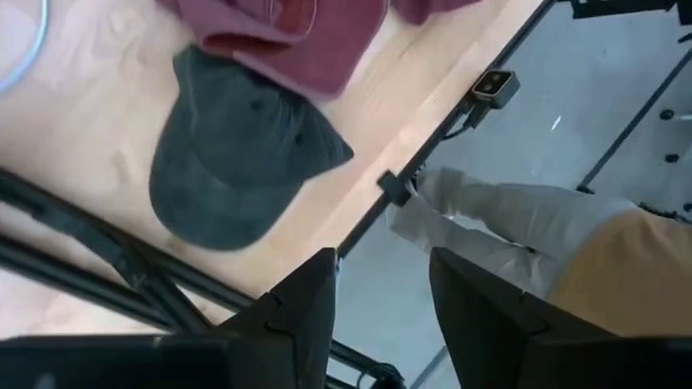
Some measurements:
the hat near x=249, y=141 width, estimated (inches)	6.7
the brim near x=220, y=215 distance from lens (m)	0.349
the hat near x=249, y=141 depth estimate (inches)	12.8
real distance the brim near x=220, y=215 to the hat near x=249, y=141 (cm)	8.3
